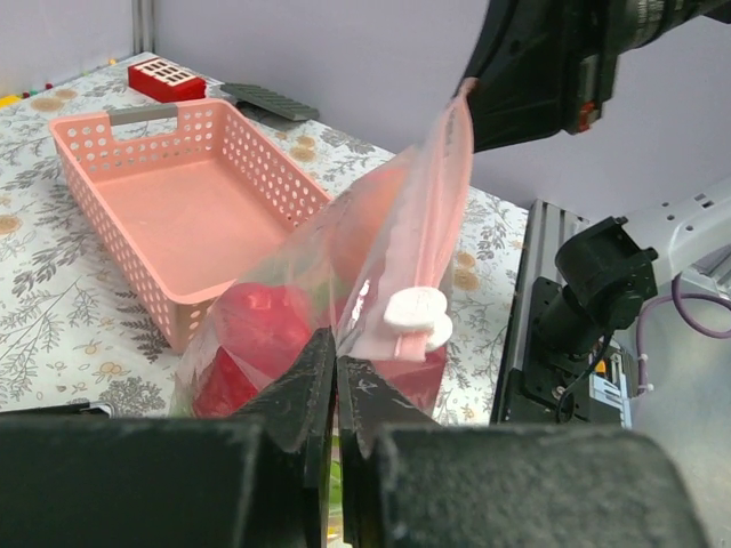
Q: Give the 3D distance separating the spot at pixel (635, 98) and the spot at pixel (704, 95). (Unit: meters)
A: 0.078 m
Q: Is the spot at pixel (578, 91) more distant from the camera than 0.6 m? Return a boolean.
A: false
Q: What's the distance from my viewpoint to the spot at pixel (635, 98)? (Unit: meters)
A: 0.690 m
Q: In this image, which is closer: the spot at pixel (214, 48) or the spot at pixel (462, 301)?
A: the spot at pixel (462, 301)
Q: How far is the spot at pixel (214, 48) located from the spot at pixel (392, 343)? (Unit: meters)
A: 0.867 m
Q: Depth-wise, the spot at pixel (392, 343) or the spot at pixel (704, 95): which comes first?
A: the spot at pixel (392, 343)
